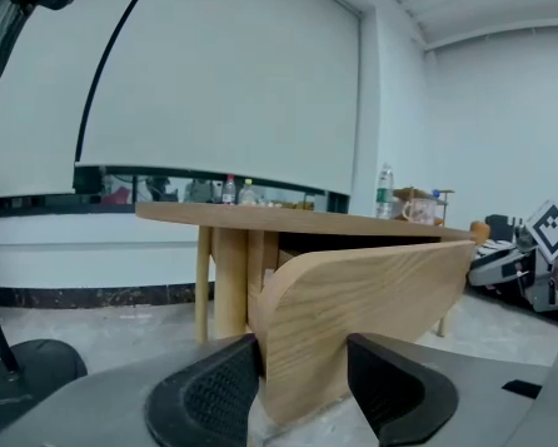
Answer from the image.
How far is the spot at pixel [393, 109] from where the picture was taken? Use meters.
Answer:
1.310
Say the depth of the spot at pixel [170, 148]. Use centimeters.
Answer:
88.5
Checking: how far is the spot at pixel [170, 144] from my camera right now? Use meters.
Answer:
0.883
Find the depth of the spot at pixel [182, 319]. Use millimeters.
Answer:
683
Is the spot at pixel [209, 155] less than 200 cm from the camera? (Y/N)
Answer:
Y
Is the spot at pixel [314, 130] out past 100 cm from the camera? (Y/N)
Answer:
Y
